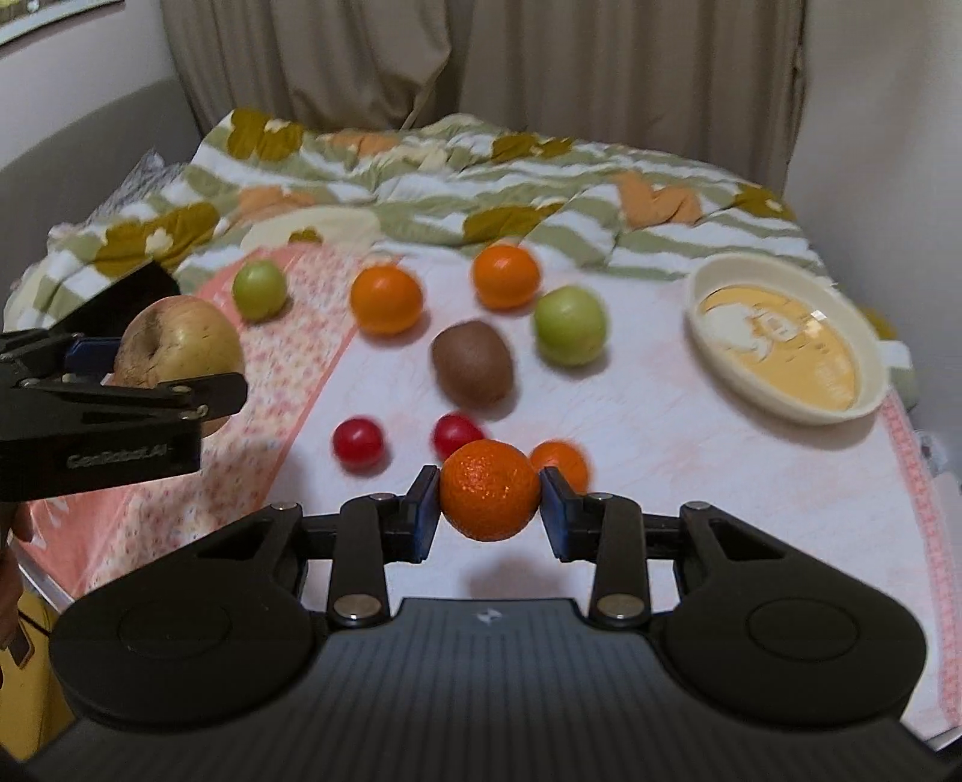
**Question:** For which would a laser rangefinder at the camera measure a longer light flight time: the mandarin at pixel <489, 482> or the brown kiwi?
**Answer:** The brown kiwi.

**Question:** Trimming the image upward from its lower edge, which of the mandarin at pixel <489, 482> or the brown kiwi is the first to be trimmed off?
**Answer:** The mandarin.

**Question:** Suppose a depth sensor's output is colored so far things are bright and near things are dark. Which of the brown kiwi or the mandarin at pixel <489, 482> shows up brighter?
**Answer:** The brown kiwi.

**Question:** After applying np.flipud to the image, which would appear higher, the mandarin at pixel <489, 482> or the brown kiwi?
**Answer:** The mandarin.

